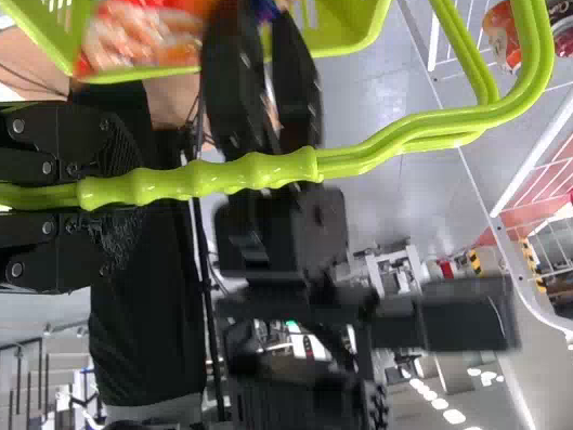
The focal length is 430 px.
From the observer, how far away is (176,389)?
45.06 inches

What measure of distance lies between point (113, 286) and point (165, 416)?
36.3 centimetres

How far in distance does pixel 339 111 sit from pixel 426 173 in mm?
1244

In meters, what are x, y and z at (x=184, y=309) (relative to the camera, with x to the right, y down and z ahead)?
(-0.294, 0.272, 1.242)

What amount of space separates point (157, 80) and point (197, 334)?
2.544 ft

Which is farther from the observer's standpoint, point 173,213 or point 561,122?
point 173,213

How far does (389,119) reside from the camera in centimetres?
214.6

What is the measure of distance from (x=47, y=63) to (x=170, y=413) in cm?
104.1

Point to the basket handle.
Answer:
(258,169)

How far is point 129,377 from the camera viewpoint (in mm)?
1103

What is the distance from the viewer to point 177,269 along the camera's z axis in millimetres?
1262

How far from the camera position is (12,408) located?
579.0cm

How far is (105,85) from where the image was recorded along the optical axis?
1284mm

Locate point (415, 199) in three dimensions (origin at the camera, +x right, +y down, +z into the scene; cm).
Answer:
(103.2, -12.3, 340.2)

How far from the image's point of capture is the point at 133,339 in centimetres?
112.0

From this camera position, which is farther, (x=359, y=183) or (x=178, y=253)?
(x=359, y=183)

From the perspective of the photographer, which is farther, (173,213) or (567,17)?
(173,213)

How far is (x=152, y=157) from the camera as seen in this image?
1.319 m
